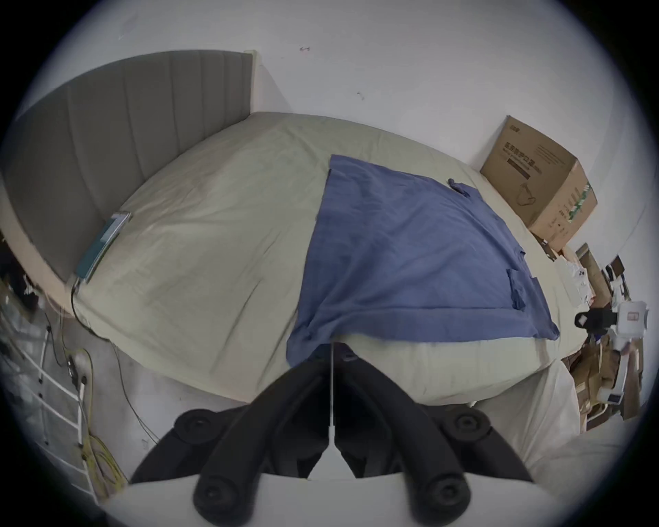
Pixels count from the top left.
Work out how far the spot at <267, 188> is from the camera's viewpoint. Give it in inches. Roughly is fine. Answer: Somewhere near 14 inches.
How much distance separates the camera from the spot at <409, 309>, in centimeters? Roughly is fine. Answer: The depth is 23 centimeters.
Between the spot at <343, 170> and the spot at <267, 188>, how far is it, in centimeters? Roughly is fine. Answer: Around 19 centimeters.
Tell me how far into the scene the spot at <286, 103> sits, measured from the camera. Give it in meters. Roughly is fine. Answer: 0.82 meters from the camera.
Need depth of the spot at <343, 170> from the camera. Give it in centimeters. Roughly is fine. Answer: 43 centimeters or so.
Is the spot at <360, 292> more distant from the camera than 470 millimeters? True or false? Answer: False.
